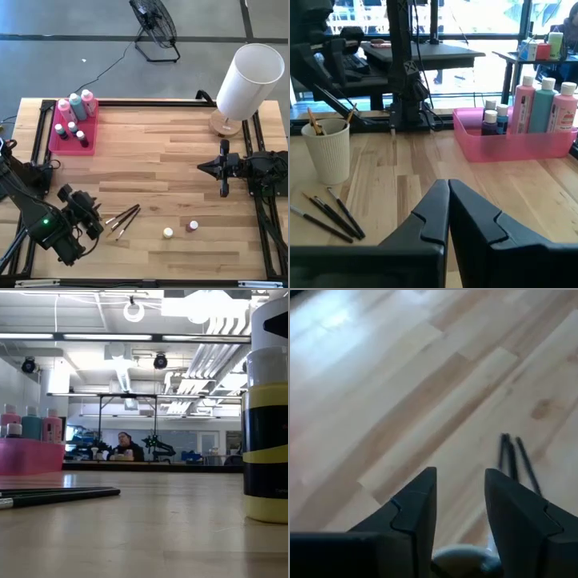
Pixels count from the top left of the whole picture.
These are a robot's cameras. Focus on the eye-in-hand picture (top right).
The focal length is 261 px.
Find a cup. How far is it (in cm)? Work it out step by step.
Position in the image: (328, 148)
Edge pixels: (325, 119), (327, 185)
Span in the image = sqrt((327 - 325)**2 + (185 - 119)**2) = 66 px
True span ~ 12.5 cm
Depth = focal length * true span / span in the image = 261 * 12.5 / 66 = 49.4 cm
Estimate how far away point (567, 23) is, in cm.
284.9
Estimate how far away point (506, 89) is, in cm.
277.6
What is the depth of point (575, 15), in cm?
281.3
